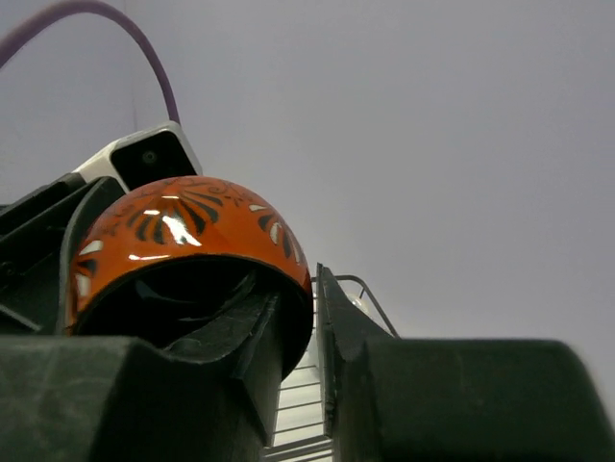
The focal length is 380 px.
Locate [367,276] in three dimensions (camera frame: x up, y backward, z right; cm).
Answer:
(-8.4, -66.7, 9.2)

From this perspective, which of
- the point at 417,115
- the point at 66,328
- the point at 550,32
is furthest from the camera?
the point at 417,115

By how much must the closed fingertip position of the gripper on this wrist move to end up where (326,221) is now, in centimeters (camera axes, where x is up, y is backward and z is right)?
(3.1, -52.3, 2.5)

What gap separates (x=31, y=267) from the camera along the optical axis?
0.162 metres

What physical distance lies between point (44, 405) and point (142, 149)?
20.8cm

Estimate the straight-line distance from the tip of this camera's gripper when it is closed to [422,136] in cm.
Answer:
43.7

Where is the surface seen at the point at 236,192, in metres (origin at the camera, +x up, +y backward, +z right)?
(0.013, -0.128, -0.026)

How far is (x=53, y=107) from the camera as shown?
0.713m

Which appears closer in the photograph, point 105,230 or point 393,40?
point 105,230

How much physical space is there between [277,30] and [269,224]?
22.08 inches

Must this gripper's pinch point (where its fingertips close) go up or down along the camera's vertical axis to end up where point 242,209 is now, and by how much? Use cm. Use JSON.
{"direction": "up", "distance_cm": 2.5}

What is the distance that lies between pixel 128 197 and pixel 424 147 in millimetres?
477

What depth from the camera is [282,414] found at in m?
0.515

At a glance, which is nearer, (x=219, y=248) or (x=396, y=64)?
(x=219, y=248)

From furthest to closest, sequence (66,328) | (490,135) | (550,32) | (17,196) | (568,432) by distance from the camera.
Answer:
(17,196)
(490,135)
(550,32)
(66,328)
(568,432)

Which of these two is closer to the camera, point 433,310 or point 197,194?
point 197,194

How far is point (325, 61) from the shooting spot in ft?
1.857

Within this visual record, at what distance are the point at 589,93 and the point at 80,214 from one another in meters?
0.500

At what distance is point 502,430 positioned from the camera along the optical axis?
2.9 centimetres

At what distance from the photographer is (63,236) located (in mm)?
158

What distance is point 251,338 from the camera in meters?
0.086

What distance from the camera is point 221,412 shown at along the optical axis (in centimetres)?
6.8

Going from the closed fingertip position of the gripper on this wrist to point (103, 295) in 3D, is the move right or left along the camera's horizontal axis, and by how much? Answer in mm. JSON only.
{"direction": "left", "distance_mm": 52}

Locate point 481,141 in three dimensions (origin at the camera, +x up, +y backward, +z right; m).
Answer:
(0.114, -0.492, 0.218)

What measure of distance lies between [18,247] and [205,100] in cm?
62.4

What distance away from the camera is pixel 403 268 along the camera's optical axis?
62.2 cm

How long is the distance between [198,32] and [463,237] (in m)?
0.574
